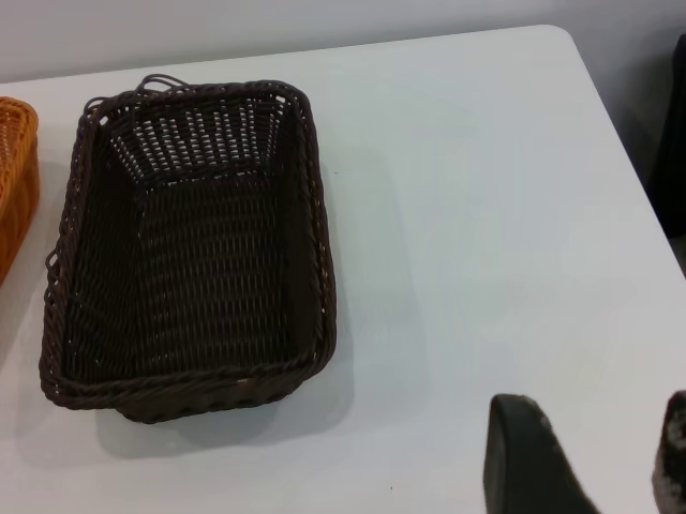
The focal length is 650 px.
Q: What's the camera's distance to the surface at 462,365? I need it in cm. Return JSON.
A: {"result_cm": 51.2}
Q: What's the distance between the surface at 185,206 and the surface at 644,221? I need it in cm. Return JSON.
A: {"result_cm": 41.4}
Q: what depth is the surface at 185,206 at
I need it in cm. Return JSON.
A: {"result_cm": 61.0}
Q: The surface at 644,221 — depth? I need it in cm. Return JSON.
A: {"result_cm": 58.0}
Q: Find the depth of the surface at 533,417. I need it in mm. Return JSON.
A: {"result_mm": 113}
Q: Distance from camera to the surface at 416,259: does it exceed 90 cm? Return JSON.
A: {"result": false}
